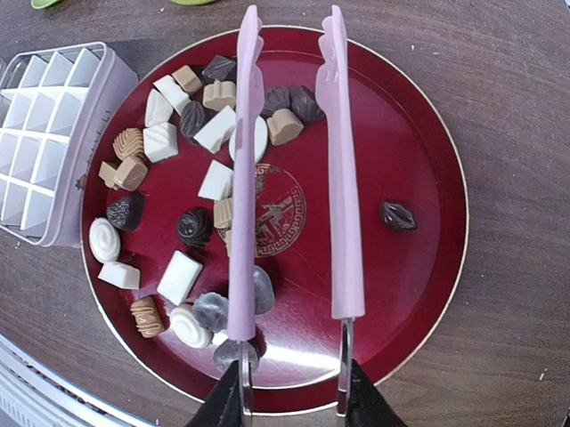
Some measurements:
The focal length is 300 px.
Prompt: Does the chocolate at pixel (194, 224) measure wider than 4 cm across? Write 1 for yes and 0 for no.
Response: 0

Prompt: Give an estimate of the distance between the red plate at pixel (408, 165) and the chocolate at pixel (194, 224). In centimetres, please.
Response: 16.5 cm

Prompt: How far is the chocolate at pixel (194, 224) from where the picture was taken? In centimetres, please.
Response: 20.8 cm

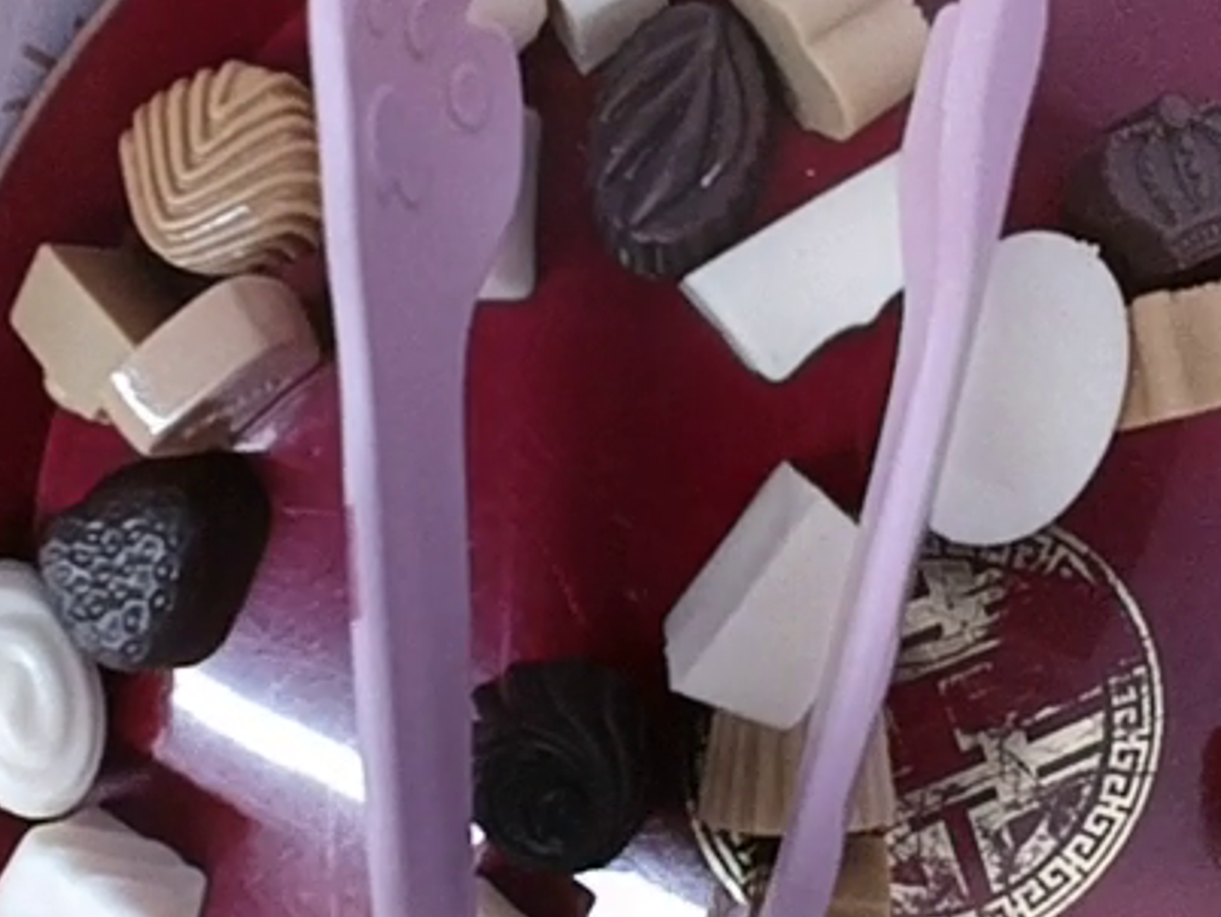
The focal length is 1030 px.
Prompt: How far is the chocolate at pixel (678, 135) from where the picture was taken? In centimetres, please.
Response: 12.1 cm

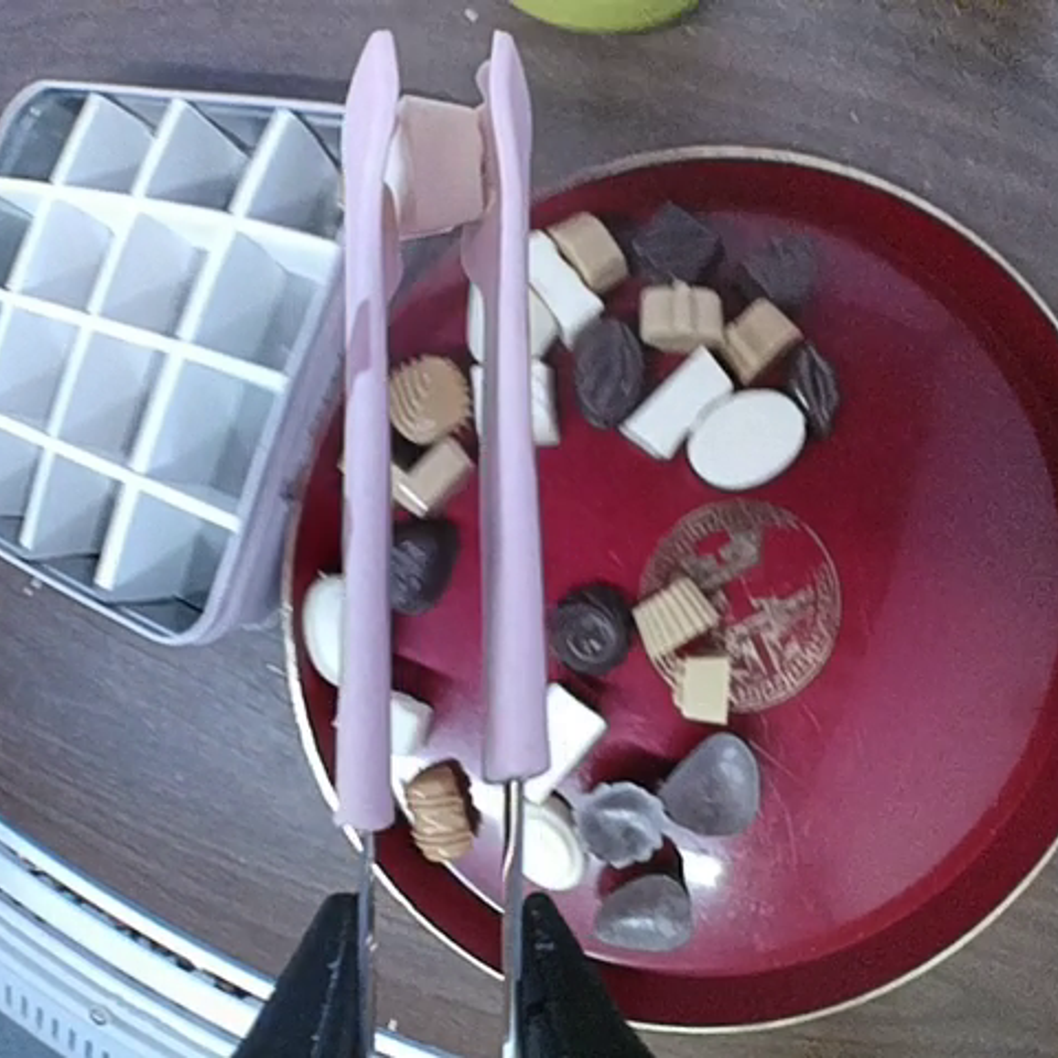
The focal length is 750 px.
Prompt: How far is the chocolate at pixel (609, 362) from where the picture was taken? In centimetres, please.
Response: 22.9 cm

